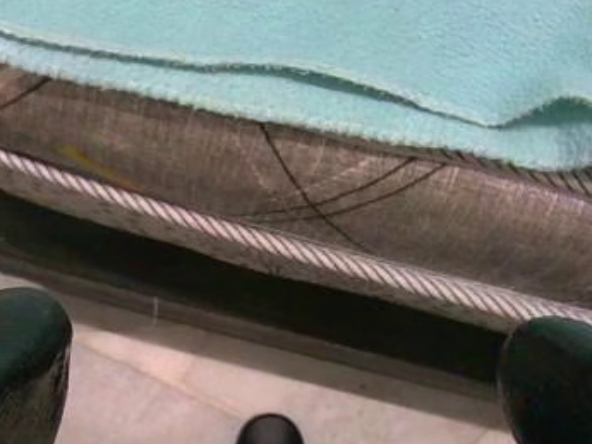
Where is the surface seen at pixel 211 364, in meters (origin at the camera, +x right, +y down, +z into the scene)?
(-0.081, 0.137, 0.647)

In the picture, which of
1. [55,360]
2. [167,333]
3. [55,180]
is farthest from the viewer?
[167,333]

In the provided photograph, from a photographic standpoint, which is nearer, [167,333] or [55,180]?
[55,180]

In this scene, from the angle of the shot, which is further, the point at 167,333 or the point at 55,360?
the point at 167,333

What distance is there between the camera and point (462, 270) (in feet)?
0.96

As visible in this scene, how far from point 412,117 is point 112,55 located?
105 mm

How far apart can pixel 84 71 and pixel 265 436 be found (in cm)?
46.4

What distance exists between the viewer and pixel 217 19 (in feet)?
0.80

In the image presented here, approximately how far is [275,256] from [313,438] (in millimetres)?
389

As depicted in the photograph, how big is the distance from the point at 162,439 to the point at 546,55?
51.2 centimetres

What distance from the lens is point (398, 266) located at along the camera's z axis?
0.30 metres

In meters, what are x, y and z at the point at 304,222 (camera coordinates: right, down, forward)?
(0.003, 0.001, 0.284)

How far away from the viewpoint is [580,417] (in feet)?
0.28

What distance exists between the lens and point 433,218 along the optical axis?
268 millimetres

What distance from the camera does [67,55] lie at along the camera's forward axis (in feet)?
0.79

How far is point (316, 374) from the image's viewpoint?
653 mm

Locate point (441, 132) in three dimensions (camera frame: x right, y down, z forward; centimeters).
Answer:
(5.0, -3.0, 24.5)

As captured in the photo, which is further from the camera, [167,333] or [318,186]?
[167,333]

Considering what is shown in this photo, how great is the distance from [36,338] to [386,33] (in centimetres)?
19.2

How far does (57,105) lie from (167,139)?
0.04 metres

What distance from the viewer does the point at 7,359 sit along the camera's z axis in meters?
0.07

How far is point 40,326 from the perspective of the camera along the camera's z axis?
0.281ft

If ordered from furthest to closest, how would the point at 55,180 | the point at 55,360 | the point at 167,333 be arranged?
the point at 167,333 > the point at 55,180 > the point at 55,360
